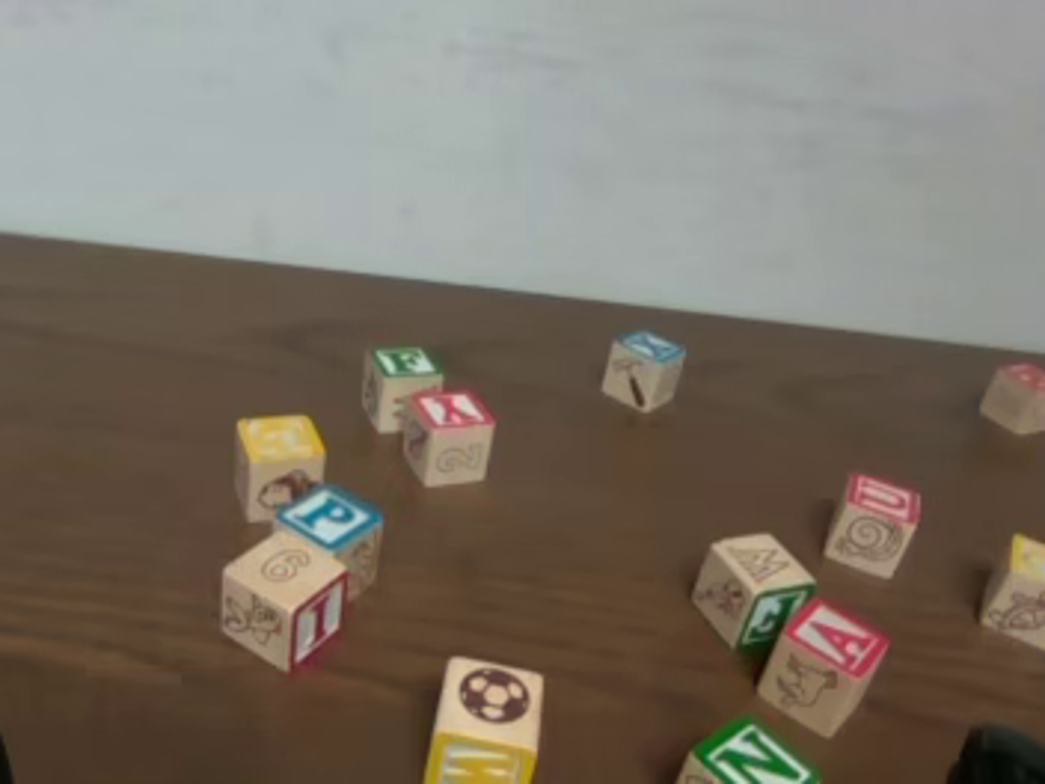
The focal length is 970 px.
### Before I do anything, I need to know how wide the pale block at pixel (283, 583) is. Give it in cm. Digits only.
4.3

